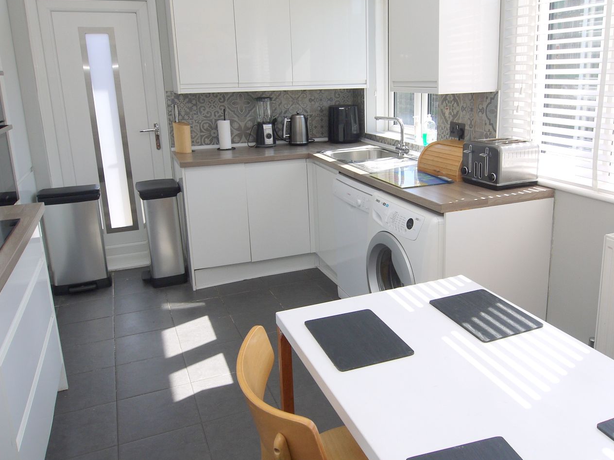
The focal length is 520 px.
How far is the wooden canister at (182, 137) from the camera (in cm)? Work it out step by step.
Edge pixels: (181, 122), (183, 153)
True size ≈ 23.7 cm
Size in the image = √((183 − 181)² + (153 − 122)²) = 31 px
Distance from the camera = focal length × true size / size in the image = 520 × 23.7 / 31 = 397.5 cm
